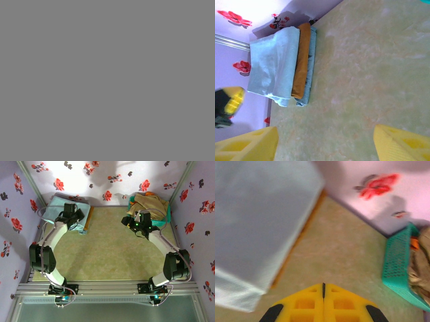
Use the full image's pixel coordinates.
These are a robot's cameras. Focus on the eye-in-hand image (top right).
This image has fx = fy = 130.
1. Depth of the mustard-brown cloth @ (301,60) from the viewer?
I'd estimate 44 centimeters.
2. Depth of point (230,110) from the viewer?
I'd estimate 30 centimeters.
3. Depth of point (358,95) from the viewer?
I'd estimate 31 centimeters.
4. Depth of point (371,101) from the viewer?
I'd estimate 28 centimeters.
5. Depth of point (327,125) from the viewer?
I'd estimate 37 centimeters.
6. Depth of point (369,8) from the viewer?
I'd estimate 32 centimeters.
